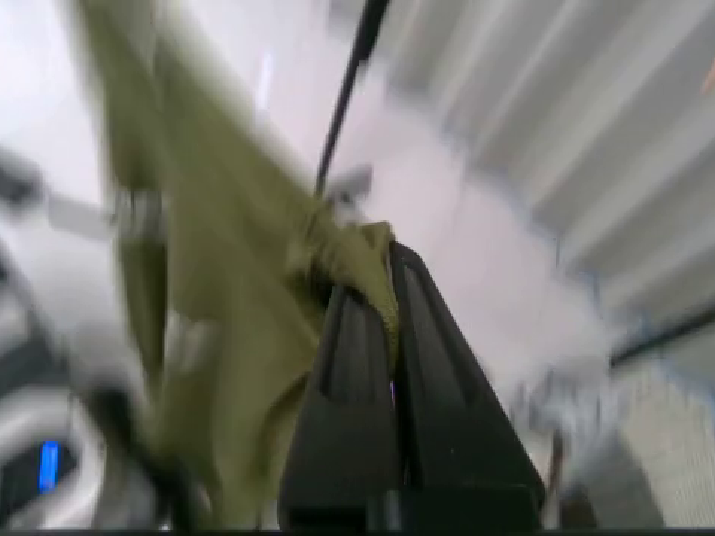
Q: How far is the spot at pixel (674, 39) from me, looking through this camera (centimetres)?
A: 104.2
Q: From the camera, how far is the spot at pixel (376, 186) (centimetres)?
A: 144.7
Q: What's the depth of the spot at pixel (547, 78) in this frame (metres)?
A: 1.275
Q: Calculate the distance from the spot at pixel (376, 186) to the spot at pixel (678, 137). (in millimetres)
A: 755
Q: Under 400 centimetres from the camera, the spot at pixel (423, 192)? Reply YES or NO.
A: YES.
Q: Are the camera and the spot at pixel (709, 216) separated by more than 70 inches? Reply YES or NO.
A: NO.
